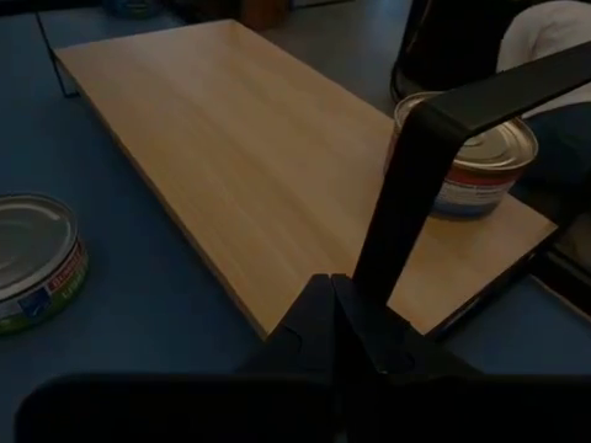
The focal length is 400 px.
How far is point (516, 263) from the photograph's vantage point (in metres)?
0.241

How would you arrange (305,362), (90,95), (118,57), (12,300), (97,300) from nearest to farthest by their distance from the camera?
(305,362)
(12,300)
(97,300)
(90,95)
(118,57)

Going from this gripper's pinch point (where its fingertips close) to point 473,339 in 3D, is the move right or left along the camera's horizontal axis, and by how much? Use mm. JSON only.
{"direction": "right", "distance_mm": 97}

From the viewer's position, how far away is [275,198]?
24.9 centimetres

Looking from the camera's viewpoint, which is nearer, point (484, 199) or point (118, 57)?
point (484, 199)

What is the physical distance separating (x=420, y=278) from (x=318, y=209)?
0.071 metres

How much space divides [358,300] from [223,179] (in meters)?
0.187

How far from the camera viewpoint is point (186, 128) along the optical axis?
29.7 centimetres

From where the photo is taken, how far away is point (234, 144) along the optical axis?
0.947 ft

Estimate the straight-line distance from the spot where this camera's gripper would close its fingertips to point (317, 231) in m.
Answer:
0.122

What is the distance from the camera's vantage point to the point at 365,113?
0.336 m

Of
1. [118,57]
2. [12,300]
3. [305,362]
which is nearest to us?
[305,362]

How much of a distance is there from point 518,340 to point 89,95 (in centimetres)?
35.2

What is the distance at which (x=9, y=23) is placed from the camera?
521 millimetres

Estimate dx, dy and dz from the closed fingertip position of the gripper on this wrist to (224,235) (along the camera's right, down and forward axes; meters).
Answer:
(-0.048, -0.011, 0.113)

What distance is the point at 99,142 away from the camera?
0.349 meters

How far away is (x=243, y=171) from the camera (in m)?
0.266

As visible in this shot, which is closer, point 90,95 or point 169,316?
point 169,316

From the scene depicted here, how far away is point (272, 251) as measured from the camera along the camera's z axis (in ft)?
0.709

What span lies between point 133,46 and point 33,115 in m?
0.115

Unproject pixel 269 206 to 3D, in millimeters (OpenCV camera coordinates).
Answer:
(-16, -9, 243)

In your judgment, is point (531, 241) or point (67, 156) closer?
point (531, 241)

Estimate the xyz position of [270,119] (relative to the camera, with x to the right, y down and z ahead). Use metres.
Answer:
(-0.020, -0.080, 0.318)

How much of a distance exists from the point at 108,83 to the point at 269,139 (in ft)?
0.497

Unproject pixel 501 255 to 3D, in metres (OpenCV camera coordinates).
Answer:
(0.122, 0.020, 0.240)

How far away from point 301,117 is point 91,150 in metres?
0.180

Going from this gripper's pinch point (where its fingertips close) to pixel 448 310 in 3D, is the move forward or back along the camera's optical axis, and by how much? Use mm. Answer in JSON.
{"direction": "forward", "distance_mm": 99}
